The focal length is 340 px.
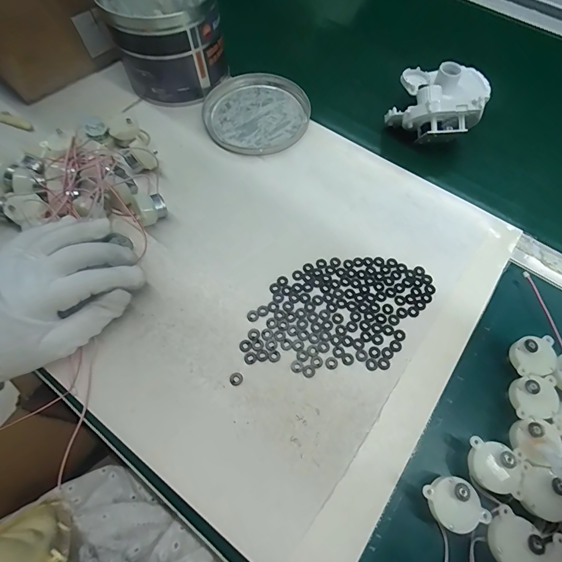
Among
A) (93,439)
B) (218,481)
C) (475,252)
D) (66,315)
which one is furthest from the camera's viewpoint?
(93,439)

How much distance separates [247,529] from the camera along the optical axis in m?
0.252

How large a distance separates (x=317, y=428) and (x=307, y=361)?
0.053 meters

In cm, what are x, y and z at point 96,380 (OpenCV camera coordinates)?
(-15.0, 8.1, 29.8)

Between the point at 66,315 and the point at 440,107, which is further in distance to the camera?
the point at 440,107

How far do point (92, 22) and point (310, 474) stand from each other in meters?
0.553

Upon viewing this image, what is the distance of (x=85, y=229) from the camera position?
307 millimetres

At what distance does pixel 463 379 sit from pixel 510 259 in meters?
0.136

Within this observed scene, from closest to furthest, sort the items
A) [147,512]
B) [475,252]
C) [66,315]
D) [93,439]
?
1. [66,315]
2. [475,252]
3. [147,512]
4. [93,439]

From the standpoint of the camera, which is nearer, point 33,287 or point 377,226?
point 33,287

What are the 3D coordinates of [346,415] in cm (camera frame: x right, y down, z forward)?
(5.5, 10.9, 28.0)

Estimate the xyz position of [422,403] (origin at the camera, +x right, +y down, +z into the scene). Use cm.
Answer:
(11.9, 10.2, 28.2)

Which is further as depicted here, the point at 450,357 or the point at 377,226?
the point at 377,226

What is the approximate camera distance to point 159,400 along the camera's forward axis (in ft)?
0.956

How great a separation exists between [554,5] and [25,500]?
1.025 meters

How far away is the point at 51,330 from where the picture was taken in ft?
0.933

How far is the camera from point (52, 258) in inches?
11.45

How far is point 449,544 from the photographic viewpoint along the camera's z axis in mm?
239

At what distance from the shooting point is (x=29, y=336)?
0.277 meters

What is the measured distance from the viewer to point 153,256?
35.3 centimetres

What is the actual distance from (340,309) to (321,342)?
1.44 inches

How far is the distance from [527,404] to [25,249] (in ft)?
1.372

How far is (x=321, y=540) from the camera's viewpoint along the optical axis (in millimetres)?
248
